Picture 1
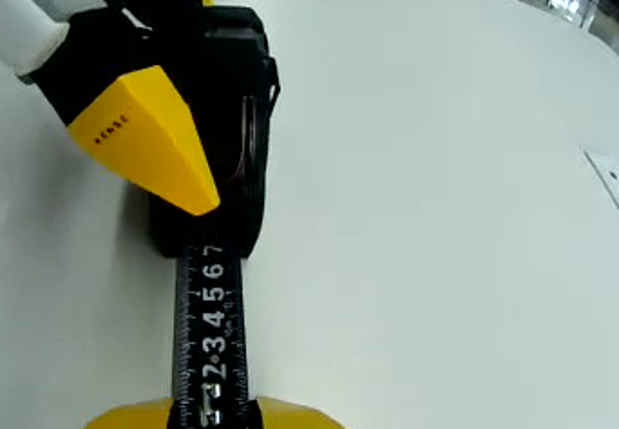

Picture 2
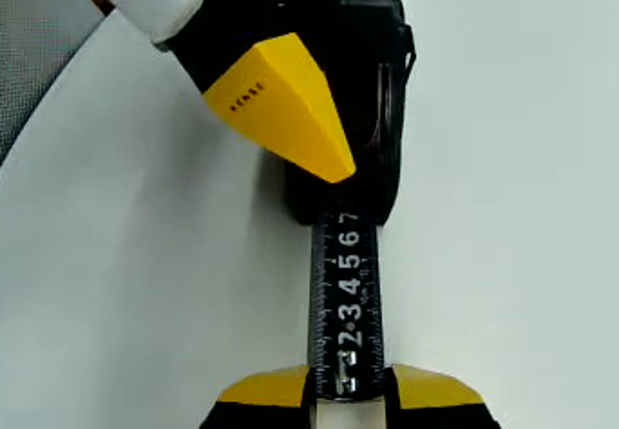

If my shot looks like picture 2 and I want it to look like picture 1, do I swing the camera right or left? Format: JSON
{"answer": "right"}
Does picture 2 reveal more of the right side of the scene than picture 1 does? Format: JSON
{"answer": "no"}
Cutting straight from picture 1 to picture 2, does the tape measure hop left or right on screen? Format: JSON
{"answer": "right"}
